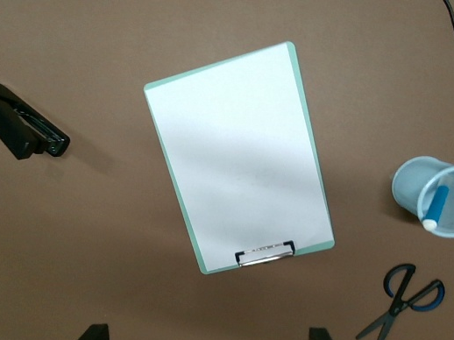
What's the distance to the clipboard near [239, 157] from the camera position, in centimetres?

Roughly 50.9 cm from the viewpoint.

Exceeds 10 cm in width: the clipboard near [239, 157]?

yes

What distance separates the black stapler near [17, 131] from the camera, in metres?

Close to 0.444 m.

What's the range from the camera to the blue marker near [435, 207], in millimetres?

Approximately 423 mm.

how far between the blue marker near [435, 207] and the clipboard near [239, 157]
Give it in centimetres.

About 27.0 cm, straight-line.

